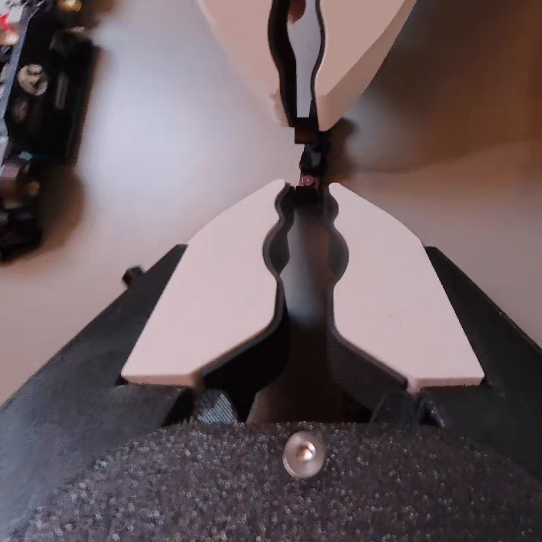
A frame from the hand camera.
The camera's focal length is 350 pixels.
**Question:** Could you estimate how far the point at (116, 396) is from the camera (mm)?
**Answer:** About 67 mm.

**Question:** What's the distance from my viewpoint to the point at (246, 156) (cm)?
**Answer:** Its depth is about 15.4 cm.

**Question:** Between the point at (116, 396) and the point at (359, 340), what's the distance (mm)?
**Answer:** About 44 mm.

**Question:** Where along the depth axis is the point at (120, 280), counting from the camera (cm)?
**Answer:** The point at (120, 280) sits about 16.4 cm away.

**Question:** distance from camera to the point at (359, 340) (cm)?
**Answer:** 7.1 cm.

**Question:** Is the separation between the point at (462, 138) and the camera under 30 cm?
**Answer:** Yes.

